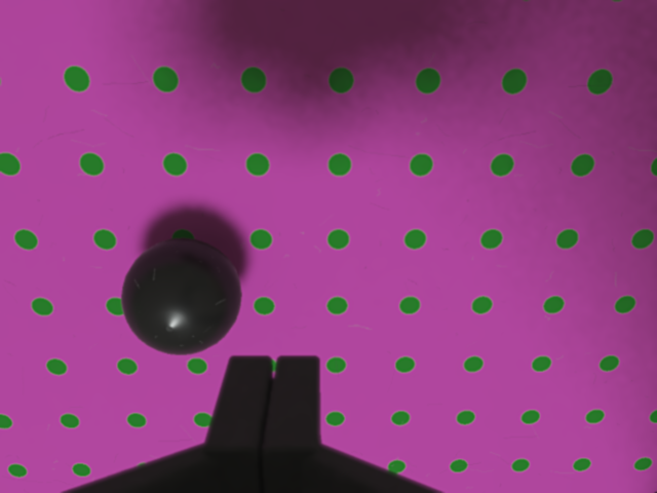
I'm trying to figure out how much farther back pixel (591, 387) is than the ball @ (181, 296). Any idea? Tell me briefly.
Something like 0.070 metres.
In this picture, how far from the camera is pixel (13, 165)? Tell me briefly.
0.208 metres, roughly.
Estimate depth: pixel (347, 294). Tell me briefly.
It's roughly 0.234 metres from the lens.
Which of pixel (519, 259) and pixel (5, 468) is the camera farther from? Tell me briefly.
Pixel (5, 468), it's more distant.
What is the distance between the camera and pixel (332, 329)? Tell me briefly.
0.241 metres, roughly.
how far apart the ball @ (181, 296) and pixel (591, 387)
Tell me briefly.
Close to 0.189 metres.
Pixel (201, 410) is how far from the camera? Tell me briefly.
It's 0.258 metres away.
